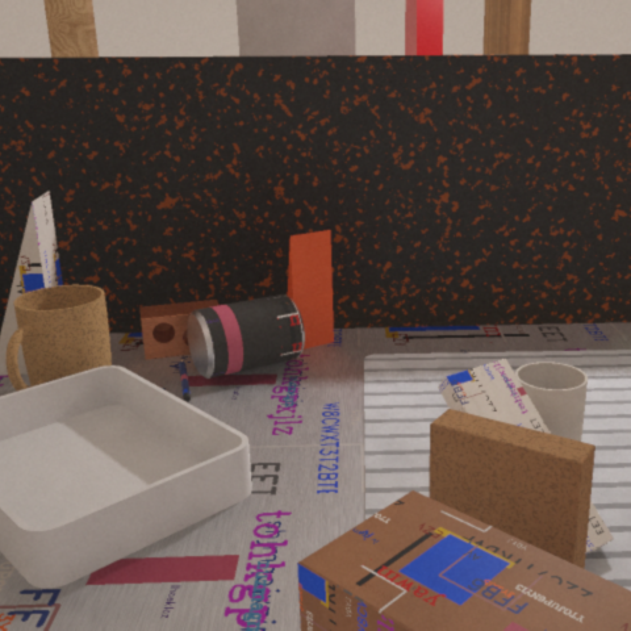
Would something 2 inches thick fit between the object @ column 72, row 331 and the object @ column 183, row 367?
yes

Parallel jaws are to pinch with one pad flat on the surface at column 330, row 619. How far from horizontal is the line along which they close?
0 degrees

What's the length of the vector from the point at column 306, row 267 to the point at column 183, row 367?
7 inches

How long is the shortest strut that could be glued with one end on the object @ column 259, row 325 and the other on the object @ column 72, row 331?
3 inches

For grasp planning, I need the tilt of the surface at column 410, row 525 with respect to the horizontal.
0 degrees

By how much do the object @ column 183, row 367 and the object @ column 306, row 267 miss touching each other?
5 inches

